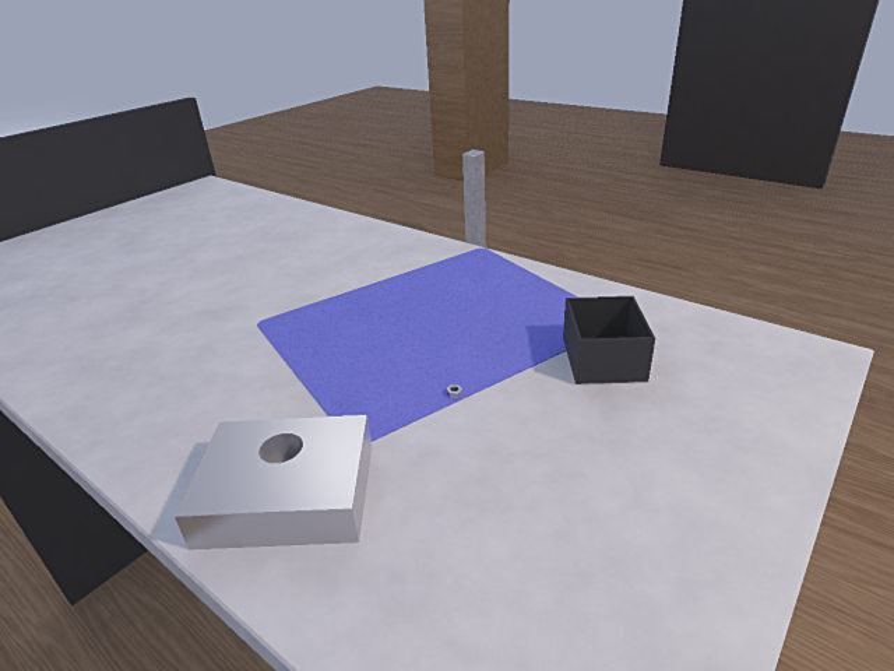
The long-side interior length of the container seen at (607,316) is 3 inches.
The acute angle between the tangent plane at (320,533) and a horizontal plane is 90 deg.
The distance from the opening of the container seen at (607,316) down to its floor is 2 inches.
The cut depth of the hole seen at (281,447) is 1 inch.
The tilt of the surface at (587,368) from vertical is 0 deg.
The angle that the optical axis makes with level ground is 32 deg.
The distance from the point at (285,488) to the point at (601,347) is 12 inches.
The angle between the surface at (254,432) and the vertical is 90 deg.
